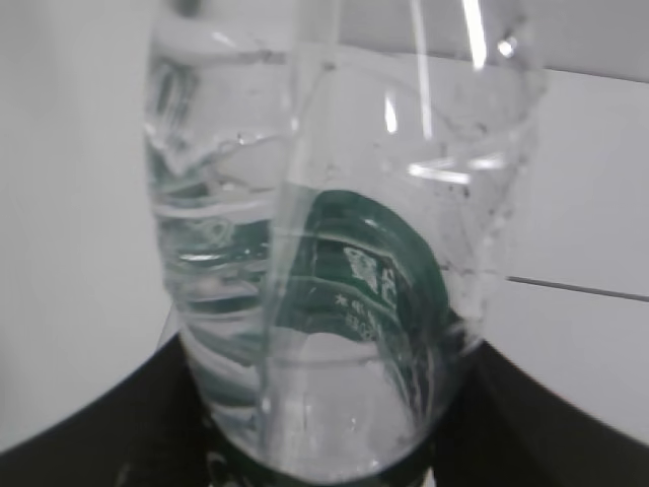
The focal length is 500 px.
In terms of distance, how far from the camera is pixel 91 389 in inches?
12.05

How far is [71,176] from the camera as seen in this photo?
258 mm

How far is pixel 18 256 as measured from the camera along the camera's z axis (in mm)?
221

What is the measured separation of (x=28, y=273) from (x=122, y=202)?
99mm

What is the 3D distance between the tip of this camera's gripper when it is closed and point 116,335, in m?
0.26

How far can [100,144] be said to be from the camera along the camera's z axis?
28.6cm

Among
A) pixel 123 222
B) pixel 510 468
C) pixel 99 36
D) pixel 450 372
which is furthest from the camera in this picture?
pixel 123 222

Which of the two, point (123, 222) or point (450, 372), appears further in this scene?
point (123, 222)

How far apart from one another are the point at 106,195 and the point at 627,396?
38.0cm

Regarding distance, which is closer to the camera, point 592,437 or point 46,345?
point 592,437

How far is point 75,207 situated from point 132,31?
0.12m

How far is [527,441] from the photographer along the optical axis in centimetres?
6.5

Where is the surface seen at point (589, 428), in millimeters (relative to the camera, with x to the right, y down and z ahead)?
(36, 28, 69)

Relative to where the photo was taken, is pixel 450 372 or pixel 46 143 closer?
pixel 450 372

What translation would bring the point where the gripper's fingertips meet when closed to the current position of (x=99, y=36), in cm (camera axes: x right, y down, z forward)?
(-12.3, -12.8, 15.3)

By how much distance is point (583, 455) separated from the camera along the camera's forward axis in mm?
61

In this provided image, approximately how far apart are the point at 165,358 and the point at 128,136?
26.6 cm

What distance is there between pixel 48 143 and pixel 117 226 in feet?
0.30

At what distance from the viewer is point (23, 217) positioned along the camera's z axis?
0.22m

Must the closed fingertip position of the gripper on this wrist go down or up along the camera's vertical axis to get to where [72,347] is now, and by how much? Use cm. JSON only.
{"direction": "down", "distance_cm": 4.2}

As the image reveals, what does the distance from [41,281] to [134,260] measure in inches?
4.42

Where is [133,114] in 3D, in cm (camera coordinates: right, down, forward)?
(-12.6, -7.2, 32.5)

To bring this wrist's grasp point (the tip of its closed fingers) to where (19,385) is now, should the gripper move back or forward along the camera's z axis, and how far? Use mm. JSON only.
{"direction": "forward", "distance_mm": 110}

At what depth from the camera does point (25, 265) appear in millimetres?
227

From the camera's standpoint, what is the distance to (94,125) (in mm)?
277

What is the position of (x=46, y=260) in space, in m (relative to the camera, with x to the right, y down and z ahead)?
(-0.136, 0.017, 0.243)

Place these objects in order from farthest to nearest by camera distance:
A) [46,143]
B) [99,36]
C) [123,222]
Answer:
1. [123,222]
2. [99,36]
3. [46,143]
